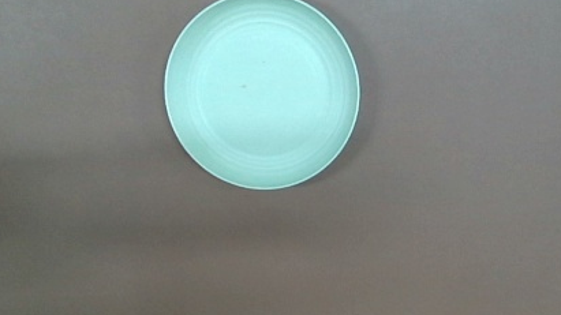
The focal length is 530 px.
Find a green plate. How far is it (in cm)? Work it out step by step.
Position in the image: (262, 93)
Edges: (165, 90), (358, 90)
Size in pixels = 358 - 165 = 193 px
Real size: about 22.2 cm
Distance = focal length * real size / size in pixels = 530 * 22.2 / 193 = 61.0 cm
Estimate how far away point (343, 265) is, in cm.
68.3
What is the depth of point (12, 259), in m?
0.701
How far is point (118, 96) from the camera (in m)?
0.635
